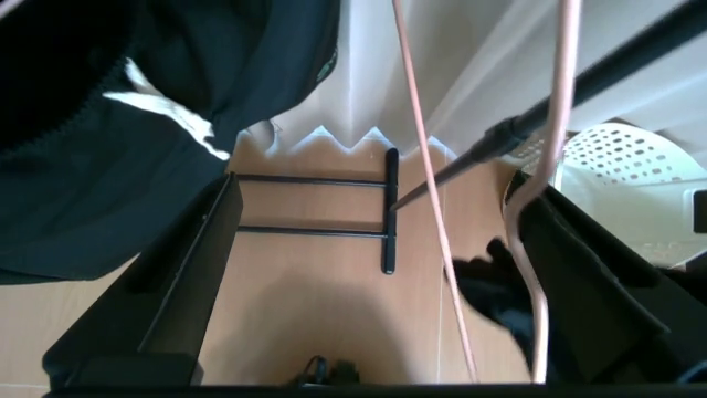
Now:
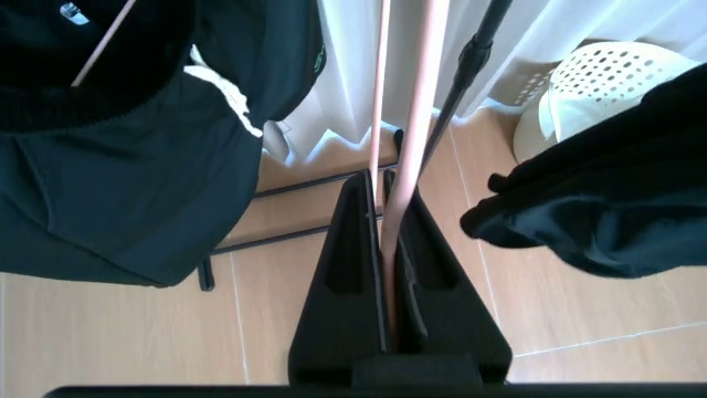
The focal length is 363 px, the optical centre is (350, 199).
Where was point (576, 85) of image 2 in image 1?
[582, 155]
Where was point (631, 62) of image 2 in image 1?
[644, 151]
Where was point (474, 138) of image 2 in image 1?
[467, 176]
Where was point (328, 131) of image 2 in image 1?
[321, 127]
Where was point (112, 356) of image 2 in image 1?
[20, 307]
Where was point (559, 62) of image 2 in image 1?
[577, 132]
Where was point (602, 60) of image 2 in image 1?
[617, 140]
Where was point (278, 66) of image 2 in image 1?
[273, 73]
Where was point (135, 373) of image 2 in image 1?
[42, 331]
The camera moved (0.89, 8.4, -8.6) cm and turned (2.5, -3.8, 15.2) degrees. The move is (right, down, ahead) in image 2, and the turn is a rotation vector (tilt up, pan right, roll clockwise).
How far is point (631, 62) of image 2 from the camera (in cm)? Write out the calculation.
Match in image 1: (644, 151)
Lens distortion: small
Without the rotation = (644, 151) rotated by (-2.5, 3.8, -15.2) degrees = (660, 83)
Shift in x = 660 − 631 = 29 px
Pixels from centre = 660 − 350 = 310 px
Depth = (focal length × move right − pixels from centre × move ahead) ÷ shift = (363 × 0.89 − 310 × (-8.6)) ÷ 29 = (323.07 − (-2666)) ÷ 29 = 2989.07 ÷ 29 = 103.1 cm
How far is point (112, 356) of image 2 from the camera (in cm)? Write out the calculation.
Match in image 1: (20, 307)
Lens distortion: small
Without the rotation = (20, 307) rotated by (-2.5, 3.8, -15.2) degrees = (95, 395)
Shift in y = 395 − 356 = 39 px
Pixels from centre = 395 − 199 = 196 px
Depth = (focal length × move down − pixels from centre × move ahead) ÷ shift = (363 × 8.4 − 196 × (-8.6)) ÷ 39 = (3049.2 − (-1685.6)) ÷ 39 = 4734.8 ÷ 39 = 121.4 cm
